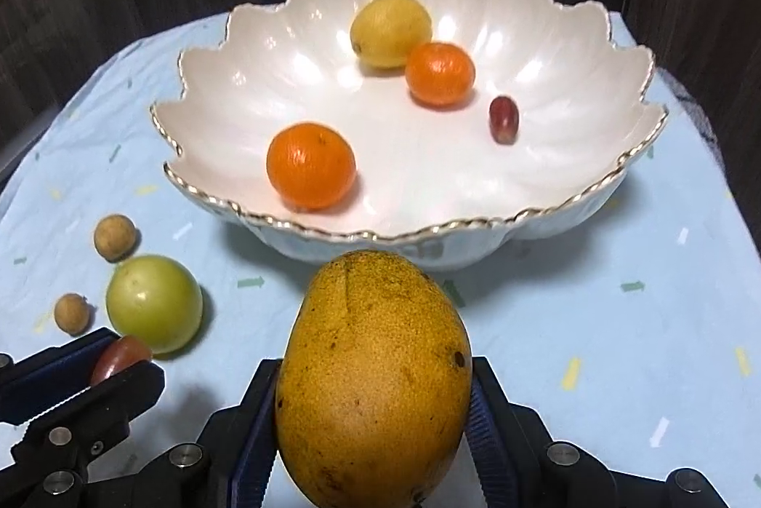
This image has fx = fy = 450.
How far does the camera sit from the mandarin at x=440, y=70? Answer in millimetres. 257 millimetres
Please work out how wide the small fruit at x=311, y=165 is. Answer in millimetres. 42 millimetres
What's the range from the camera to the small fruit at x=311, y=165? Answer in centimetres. 21.0 centimetres
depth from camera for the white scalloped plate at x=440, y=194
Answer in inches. 9.2 inches
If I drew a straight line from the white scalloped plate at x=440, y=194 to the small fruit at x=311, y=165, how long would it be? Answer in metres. 0.070 metres
